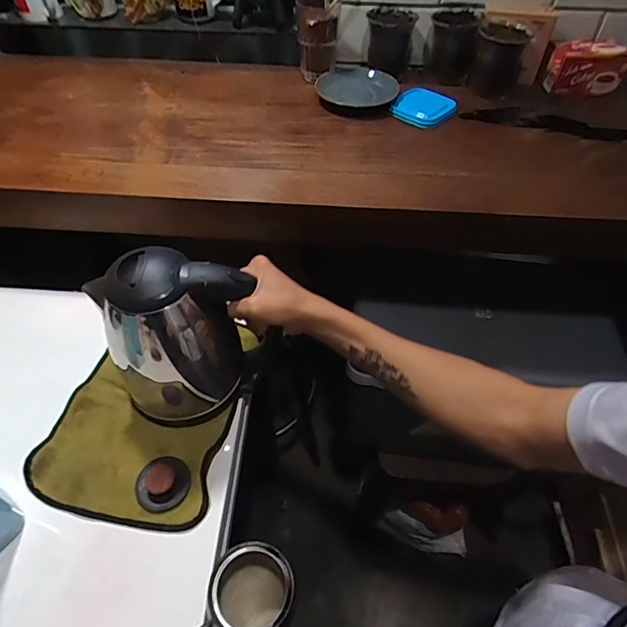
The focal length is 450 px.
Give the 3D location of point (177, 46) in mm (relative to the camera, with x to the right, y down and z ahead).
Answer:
(-267, -524, 875)

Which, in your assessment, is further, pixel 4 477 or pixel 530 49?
pixel 530 49

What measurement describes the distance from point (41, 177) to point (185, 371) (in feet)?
1.15

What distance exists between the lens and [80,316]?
25.48 inches

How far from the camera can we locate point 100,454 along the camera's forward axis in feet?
1.79

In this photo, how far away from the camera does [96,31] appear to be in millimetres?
860

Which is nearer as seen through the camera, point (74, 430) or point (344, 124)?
point (74, 430)

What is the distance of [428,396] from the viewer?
438mm

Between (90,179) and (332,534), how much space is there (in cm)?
110.7

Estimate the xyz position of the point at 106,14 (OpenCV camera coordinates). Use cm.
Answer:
(-38.8, -56.0, 83.4)

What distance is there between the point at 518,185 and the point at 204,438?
0.54 m

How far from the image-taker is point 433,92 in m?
0.73

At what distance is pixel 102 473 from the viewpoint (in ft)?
1.75

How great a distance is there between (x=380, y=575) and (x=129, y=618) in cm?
94.2

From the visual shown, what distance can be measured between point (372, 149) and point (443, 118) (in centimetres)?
15.8

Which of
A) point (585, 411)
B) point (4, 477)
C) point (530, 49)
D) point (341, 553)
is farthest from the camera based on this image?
point (341, 553)

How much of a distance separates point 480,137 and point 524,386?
44.0cm

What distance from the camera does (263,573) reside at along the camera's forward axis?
0.43 meters

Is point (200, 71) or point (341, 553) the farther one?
point (341, 553)

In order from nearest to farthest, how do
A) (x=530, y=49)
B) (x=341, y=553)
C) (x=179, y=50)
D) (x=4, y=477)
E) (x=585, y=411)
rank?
(x=585, y=411)
(x=4, y=477)
(x=530, y=49)
(x=179, y=50)
(x=341, y=553)

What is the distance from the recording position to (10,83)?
758 mm

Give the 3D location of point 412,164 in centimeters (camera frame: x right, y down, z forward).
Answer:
(14.0, -21.2, 63.3)

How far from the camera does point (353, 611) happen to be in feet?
3.83
